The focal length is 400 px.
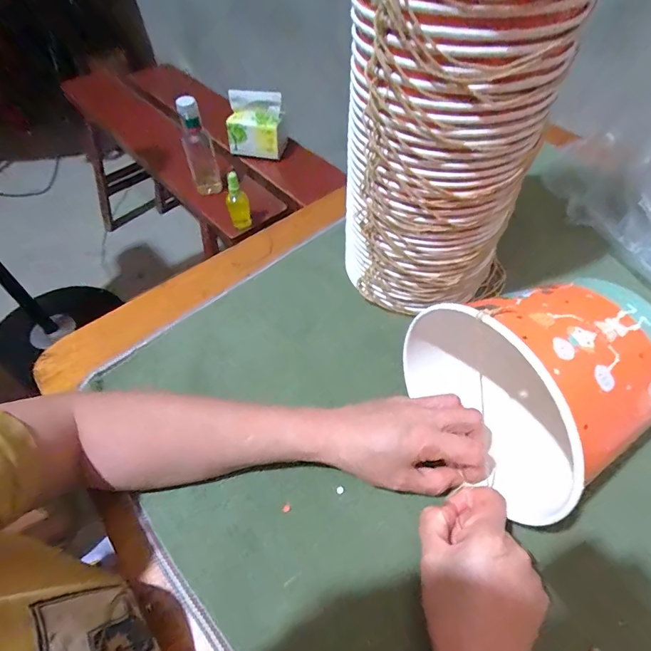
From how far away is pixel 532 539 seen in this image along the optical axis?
325 millimetres

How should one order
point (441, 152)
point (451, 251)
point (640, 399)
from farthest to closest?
point (451, 251)
point (441, 152)
point (640, 399)

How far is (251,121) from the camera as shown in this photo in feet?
3.27

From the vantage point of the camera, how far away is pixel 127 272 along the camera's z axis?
4.761 feet

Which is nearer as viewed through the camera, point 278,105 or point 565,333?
point 565,333

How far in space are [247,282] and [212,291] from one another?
0.07m

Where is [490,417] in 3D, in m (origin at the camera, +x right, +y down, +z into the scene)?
(0.153, 0.085, 0.374)

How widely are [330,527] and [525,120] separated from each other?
1.138 feet

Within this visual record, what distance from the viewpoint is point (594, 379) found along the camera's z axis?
0.802 feet

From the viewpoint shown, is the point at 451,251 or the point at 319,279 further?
the point at 319,279

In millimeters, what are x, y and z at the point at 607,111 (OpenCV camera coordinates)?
(411, -311, 587)

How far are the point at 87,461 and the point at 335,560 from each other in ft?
0.68

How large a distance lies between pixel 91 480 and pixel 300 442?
165 millimetres

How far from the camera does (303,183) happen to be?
3.586ft

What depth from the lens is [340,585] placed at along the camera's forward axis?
30.0 centimetres

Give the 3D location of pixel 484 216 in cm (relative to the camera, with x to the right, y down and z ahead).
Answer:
(14.0, -9.6, 35.4)

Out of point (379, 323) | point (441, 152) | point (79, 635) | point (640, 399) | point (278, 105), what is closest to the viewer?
point (79, 635)

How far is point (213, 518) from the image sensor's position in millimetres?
329

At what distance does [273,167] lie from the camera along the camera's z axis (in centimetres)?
102.0

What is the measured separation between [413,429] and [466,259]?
18.1 centimetres

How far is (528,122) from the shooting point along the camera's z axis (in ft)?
0.99

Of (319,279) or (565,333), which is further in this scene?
(319,279)

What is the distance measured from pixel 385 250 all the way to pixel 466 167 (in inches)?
4.26
